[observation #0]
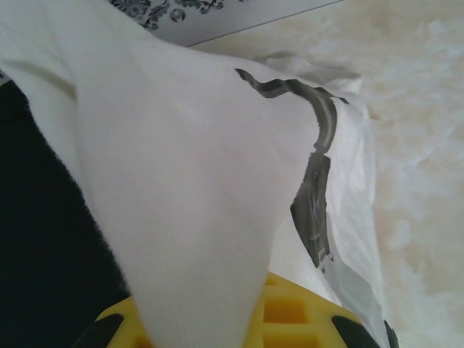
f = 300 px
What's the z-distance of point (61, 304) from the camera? Roughly 19.5 cm from the viewpoint.
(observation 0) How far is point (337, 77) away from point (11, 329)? Just about 31.9 cm.
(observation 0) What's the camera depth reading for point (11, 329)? Looks like 19.5 cm.
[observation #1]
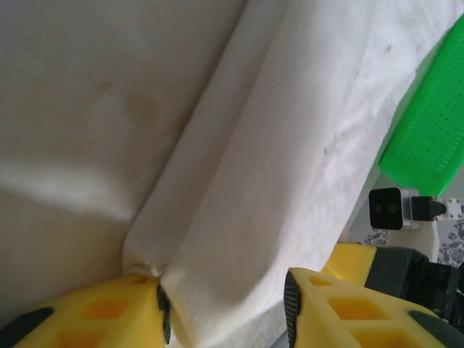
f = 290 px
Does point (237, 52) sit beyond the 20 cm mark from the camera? No.
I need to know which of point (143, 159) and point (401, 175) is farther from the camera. Point (401, 175) is more distant.
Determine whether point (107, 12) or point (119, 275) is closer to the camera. I'd say point (107, 12).
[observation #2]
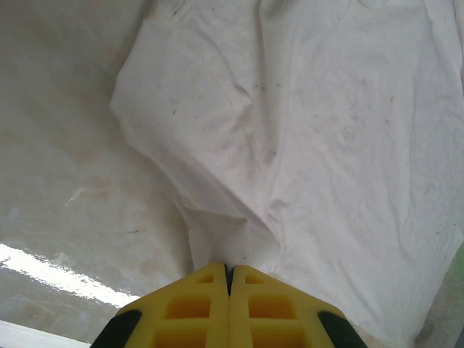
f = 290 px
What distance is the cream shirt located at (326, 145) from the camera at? That's 27.3 cm.
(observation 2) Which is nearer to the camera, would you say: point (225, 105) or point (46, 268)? Looks like point (46, 268).
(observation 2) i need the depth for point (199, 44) The depth is 18.8 cm.
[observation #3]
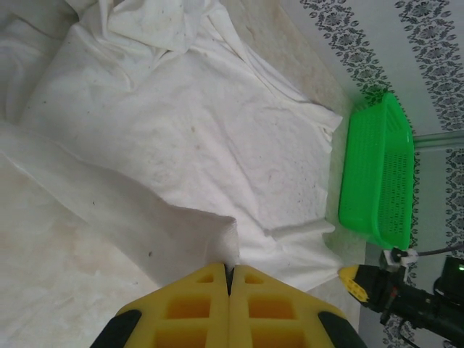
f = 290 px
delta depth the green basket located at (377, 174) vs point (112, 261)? I'd say 33.0 cm.
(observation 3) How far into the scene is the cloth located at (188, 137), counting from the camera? The cloth located at (188, 137) sits about 37.0 cm away.
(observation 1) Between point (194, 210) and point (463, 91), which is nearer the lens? It's point (194, 210).
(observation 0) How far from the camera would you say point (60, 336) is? I'd estimate 19.2 cm.
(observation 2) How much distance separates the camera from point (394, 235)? Close to 37.7 cm.
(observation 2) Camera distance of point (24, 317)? 16.3 cm or so.
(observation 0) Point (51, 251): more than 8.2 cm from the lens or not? Yes.
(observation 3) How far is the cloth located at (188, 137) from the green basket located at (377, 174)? Somewhere around 46.0 cm.
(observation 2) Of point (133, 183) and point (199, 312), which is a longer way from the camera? Point (133, 183) is farther.
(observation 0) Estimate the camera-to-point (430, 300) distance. Maybe 22.7 cm.
